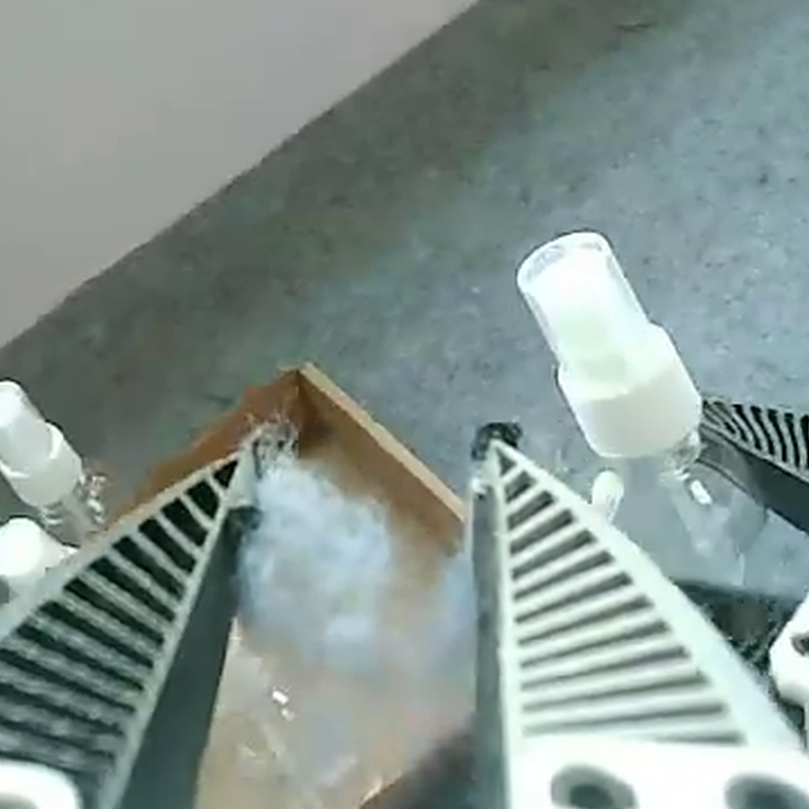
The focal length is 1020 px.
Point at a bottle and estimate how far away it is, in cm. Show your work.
Position in the image: (39, 462)
Edges: (12, 486), (65, 437)
Size in pixels = sqrt((65 - 12)**2 + (486 - 437)**2) = 72 px
Actual size ~ 2.2 cm
Distance from the camera = focal length * actual size / size in pixels = 1020 * 2.2 / 72 = 31.2 cm
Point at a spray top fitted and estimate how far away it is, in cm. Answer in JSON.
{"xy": [627, 387], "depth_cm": 19.0}
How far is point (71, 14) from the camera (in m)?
0.471
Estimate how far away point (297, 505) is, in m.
0.125
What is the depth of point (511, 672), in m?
0.092
